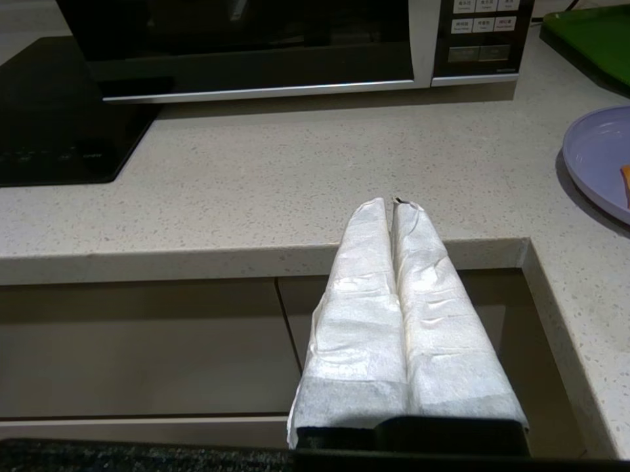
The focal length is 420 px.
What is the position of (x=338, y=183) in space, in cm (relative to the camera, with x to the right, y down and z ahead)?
(2.3, -4.8, 39.3)

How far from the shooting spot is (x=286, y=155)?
434 mm

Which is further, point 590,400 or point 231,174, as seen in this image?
point 231,174

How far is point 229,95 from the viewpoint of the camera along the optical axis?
501mm

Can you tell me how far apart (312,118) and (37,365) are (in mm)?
455

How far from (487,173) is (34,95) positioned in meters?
0.61

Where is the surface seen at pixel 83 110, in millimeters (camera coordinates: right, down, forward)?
(-291, -159, 556)

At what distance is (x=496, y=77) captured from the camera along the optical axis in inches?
18.02

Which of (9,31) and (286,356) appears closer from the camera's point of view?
(286,356)

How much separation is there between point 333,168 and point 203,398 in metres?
0.39

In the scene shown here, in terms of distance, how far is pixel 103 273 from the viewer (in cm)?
38.5

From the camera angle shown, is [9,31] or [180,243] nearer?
[180,243]

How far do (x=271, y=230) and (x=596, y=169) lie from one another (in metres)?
0.30

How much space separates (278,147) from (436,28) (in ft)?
0.67

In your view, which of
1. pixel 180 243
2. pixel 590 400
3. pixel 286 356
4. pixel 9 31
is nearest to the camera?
pixel 590 400

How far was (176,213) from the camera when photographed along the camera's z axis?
395 millimetres

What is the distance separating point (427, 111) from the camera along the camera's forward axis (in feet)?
1.52

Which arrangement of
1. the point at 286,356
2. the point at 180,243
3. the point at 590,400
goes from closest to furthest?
the point at 590,400, the point at 180,243, the point at 286,356

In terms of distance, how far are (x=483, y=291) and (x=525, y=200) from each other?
0.09 metres

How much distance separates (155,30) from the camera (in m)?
0.46

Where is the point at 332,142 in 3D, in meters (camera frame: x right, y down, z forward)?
(0.019, -0.097, 0.441)

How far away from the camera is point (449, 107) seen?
0.47 m

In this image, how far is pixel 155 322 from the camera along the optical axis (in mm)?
467
